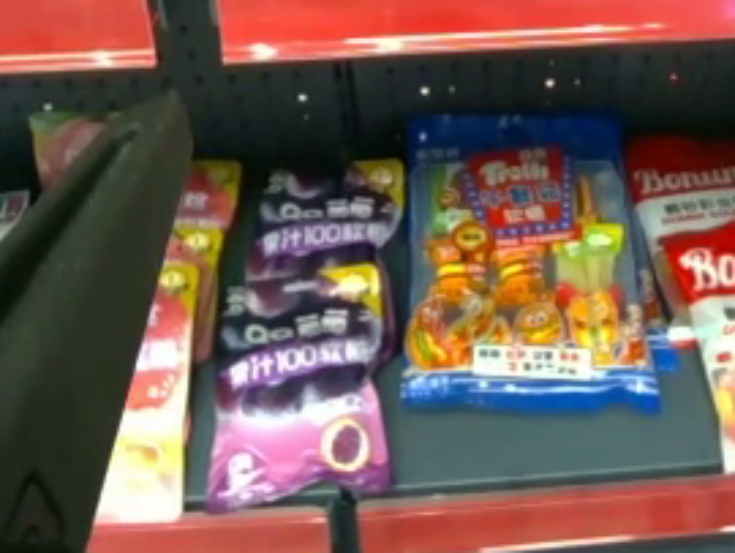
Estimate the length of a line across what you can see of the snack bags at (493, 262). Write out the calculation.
Physical span ≈ 15.2 cm
Endpoints: (412, 262), (635, 262)
Span in pixels = 635 − 412 = 223 px
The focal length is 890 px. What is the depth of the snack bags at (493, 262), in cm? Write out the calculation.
Depth = focal length × physical span ÷ span in pixels = 890 × 15.2 ÷ 223 = 60.7 cm
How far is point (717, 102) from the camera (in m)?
0.716
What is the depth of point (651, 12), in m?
0.285
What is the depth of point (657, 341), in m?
0.590
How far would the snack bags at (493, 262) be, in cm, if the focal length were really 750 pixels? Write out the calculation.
Depth = focal length × physical span ÷ span in pixels = 750 × 15.2 ÷ 223 = 51.1 cm
